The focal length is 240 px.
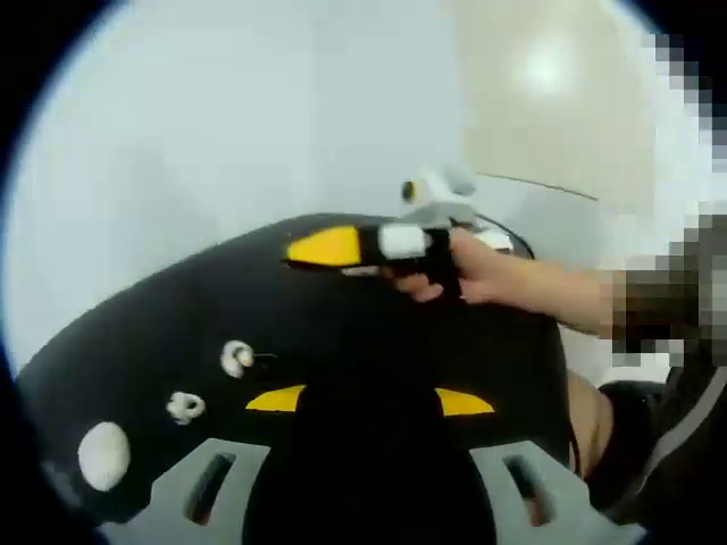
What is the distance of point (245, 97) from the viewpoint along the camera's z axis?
43.8 cm

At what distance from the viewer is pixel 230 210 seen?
1.764 feet

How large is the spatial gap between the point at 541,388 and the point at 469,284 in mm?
119

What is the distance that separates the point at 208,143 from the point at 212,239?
0.247m

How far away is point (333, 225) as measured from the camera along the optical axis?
0.600 m

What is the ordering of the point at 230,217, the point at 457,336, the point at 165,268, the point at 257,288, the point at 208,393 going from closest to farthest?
the point at 208,393, the point at 457,336, the point at 257,288, the point at 165,268, the point at 230,217

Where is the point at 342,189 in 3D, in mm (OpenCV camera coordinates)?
(-91, -288, 734)

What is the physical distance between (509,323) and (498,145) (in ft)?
1.602

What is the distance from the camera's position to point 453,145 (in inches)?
20.74

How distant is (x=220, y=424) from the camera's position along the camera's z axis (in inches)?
4.53

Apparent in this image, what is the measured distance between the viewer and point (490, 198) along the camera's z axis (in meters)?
0.540

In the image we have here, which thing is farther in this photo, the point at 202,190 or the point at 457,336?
the point at 202,190

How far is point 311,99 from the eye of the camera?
0.625 meters

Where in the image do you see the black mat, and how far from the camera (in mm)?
(341, 307), 253 mm

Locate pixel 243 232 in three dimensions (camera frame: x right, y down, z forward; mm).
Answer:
(-353, -129, 594)

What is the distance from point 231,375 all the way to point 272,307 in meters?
0.108

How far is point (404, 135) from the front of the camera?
57.3 cm

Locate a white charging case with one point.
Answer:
(103, 454)

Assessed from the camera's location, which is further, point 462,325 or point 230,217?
point 230,217
